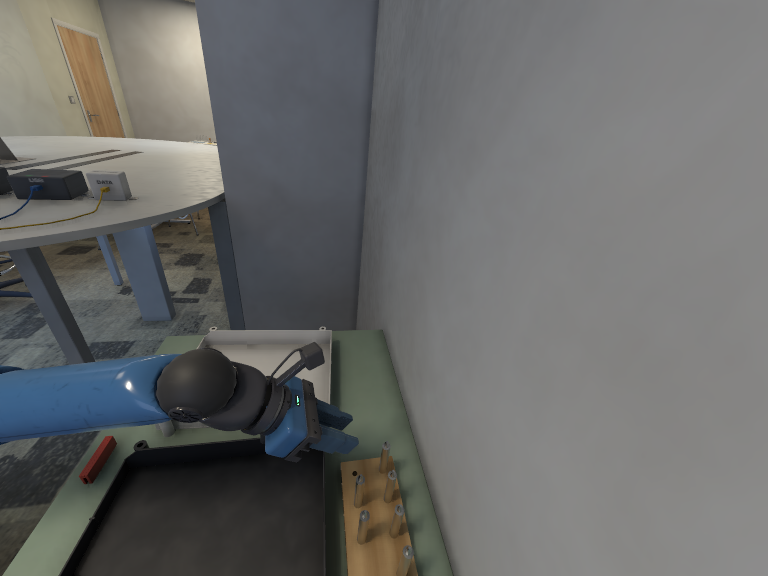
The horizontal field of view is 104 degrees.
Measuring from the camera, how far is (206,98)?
5175 millimetres

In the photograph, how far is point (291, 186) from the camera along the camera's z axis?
4.005ft

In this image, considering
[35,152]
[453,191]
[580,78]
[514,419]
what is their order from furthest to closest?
1. [35,152]
2. [453,191]
3. [514,419]
4. [580,78]

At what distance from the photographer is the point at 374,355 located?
826 mm

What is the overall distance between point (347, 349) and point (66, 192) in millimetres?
1025

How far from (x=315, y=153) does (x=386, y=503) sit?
1.152 metres

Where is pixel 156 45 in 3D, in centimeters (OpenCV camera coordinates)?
(-360.7, -384.5, 473.4)

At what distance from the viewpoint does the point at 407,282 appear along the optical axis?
0.671m

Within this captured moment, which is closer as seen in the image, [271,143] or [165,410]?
[165,410]

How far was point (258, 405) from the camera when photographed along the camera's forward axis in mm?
345

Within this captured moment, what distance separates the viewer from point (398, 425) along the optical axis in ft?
2.108

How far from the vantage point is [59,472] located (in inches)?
47.50

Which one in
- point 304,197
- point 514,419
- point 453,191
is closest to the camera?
point 514,419

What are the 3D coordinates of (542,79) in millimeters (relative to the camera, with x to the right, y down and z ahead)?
(139, -183, 262)

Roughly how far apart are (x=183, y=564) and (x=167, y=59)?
6.834m

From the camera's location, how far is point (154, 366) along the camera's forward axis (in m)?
0.322

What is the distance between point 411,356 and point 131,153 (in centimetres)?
216.4

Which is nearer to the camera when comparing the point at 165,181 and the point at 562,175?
the point at 562,175

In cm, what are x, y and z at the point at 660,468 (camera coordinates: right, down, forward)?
(15.9, 10.4, 17.2)

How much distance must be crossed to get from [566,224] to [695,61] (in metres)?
0.107

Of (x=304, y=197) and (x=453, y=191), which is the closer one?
(x=453, y=191)

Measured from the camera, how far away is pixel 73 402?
0.973ft

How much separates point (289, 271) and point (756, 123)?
4.624 ft
